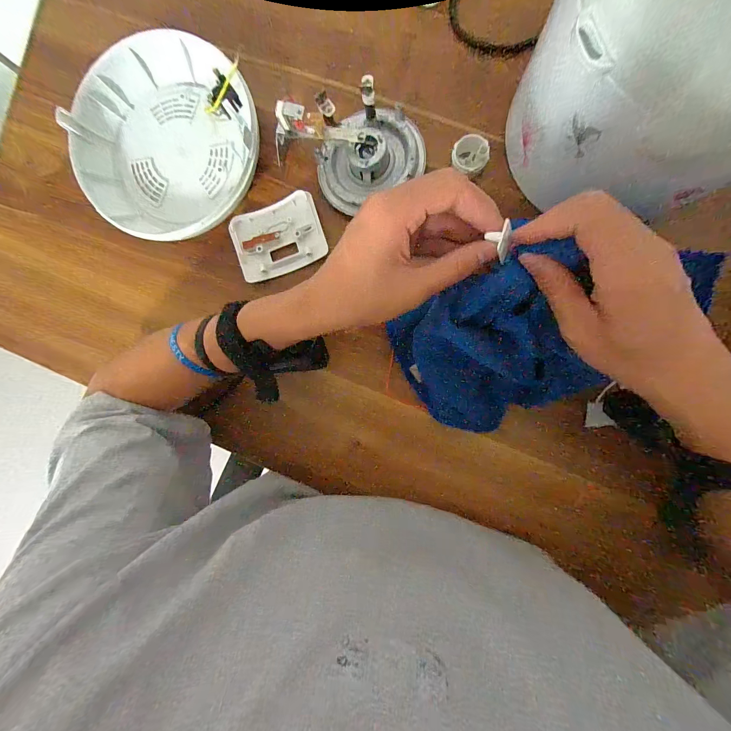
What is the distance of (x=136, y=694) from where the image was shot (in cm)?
14.9

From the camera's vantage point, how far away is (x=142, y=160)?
0.366 metres

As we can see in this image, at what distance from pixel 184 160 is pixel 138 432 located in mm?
303

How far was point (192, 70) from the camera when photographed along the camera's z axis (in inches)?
13.87

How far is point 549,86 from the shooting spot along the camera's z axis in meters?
0.244

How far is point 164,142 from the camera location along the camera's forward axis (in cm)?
36.0

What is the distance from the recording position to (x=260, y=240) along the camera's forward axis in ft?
1.147

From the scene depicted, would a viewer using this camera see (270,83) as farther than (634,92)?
Yes

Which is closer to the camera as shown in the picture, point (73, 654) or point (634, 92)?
point (73, 654)

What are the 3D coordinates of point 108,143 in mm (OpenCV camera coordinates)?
(-296, -256, 363)

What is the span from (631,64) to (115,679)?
429mm

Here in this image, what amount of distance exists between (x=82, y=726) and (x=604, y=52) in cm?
43.3

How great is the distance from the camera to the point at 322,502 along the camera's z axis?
29.2 cm

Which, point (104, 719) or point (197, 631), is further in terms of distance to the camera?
point (197, 631)

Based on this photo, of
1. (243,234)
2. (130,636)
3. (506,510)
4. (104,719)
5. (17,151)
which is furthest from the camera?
(17,151)

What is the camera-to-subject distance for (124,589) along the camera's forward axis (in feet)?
0.588

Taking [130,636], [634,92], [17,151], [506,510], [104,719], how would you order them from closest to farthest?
[104,719], [130,636], [634,92], [506,510], [17,151]

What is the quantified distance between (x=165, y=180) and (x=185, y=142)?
0.157ft

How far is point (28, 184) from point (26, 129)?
2.78 inches

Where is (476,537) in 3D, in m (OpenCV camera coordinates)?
(0.107, 0.167, 0.307)

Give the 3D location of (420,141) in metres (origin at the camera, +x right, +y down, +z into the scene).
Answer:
(0.057, -0.230, 0.325)

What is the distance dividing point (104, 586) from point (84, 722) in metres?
0.058

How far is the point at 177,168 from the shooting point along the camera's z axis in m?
0.359
